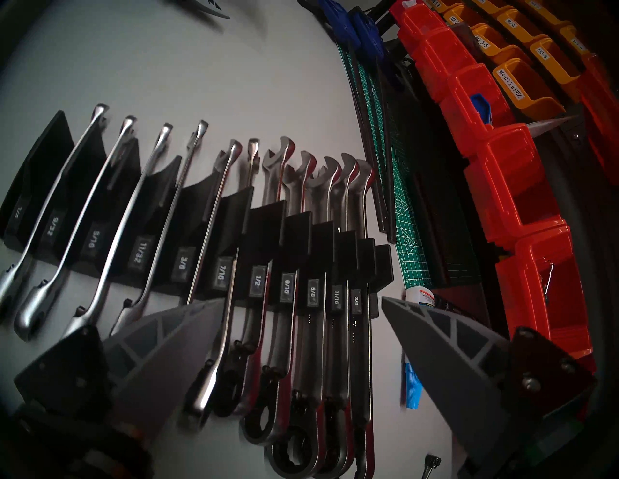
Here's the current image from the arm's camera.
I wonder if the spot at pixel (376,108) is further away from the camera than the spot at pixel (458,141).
Yes.
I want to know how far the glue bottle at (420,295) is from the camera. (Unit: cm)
21.5 cm.
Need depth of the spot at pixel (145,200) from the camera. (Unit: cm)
10.0 cm.
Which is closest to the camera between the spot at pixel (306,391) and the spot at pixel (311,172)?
The spot at pixel (306,391).
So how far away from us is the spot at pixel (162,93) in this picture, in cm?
14.6 cm.
